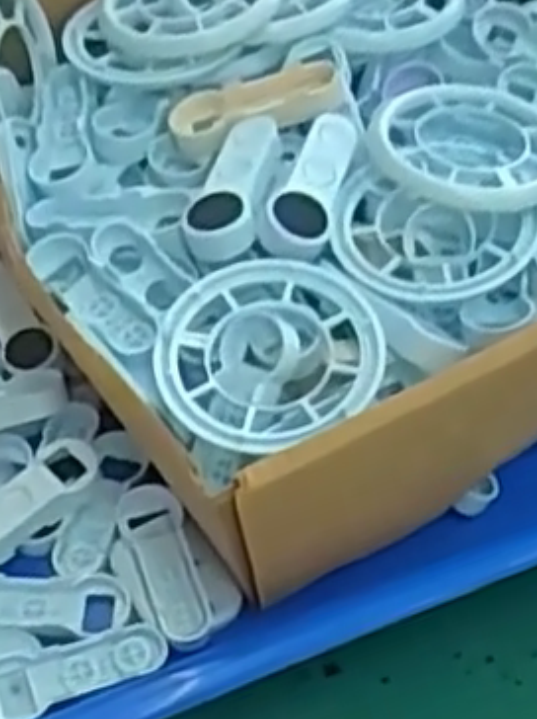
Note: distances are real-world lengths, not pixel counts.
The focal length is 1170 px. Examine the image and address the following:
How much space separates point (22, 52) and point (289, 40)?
0.082m

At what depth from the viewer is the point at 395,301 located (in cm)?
31.1

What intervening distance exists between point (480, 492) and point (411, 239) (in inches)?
3.05

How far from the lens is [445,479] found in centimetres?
31.8

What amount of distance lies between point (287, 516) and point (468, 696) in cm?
8.4

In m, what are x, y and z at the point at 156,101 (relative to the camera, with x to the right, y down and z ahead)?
(-0.033, -0.076, 0.362)

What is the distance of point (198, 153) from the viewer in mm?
348

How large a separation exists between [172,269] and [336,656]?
0.117 metres

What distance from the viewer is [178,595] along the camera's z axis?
1.079ft

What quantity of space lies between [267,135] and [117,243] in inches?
2.07

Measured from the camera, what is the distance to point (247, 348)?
0.309 meters

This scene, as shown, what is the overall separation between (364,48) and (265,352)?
11.2 cm

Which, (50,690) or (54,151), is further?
(54,151)

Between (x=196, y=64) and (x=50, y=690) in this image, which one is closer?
(x=50, y=690)

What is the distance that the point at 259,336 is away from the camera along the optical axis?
310 millimetres

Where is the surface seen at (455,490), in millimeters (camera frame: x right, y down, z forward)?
(53, 37, 331)

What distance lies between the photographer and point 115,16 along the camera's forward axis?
37.1 cm

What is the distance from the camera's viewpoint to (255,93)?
0.351 m

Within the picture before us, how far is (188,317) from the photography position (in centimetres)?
30.6

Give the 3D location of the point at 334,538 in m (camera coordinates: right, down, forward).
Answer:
(0.018, 0.048, 0.314)
